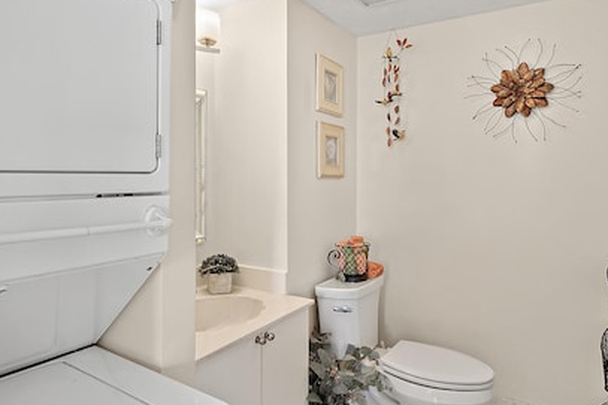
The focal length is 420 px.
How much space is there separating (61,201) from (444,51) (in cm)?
239

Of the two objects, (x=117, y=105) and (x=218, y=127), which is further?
(x=218, y=127)

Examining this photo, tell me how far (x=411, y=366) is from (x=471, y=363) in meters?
0.31

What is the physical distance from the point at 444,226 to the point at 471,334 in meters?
0.64

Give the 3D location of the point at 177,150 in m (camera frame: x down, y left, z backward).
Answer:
(-0.14, 0.34, -1.12)

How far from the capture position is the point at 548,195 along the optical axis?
2.34m

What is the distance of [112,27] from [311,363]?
1.80 meters

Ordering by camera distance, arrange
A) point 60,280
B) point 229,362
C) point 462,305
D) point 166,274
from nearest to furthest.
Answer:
point 60,280, point 166,274, point 229,362, point 462,305

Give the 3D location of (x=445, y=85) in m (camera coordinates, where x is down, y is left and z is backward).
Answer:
(-0.70, -0.85, -2.57)

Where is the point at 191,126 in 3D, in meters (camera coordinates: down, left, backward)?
(-0.21, 0.31, -1.14)

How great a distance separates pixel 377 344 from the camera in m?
2.67

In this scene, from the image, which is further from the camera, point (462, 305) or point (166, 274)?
point (462, 305)

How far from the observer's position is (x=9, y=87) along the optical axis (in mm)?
697

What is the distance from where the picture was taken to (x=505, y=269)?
246 centimetres

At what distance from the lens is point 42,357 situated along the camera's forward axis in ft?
3.33

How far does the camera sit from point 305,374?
2023 mm

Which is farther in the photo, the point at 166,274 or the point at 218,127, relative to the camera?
the point at 218,127

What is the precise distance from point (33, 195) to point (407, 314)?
7.88 ft

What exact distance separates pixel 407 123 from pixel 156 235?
81.5 inches

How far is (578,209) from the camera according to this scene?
2.27 meters

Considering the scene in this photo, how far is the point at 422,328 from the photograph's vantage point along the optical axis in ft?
8.81

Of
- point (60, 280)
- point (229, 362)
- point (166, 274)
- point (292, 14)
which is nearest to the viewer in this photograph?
point (60, 280)

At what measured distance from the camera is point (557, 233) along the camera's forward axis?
2.33 m
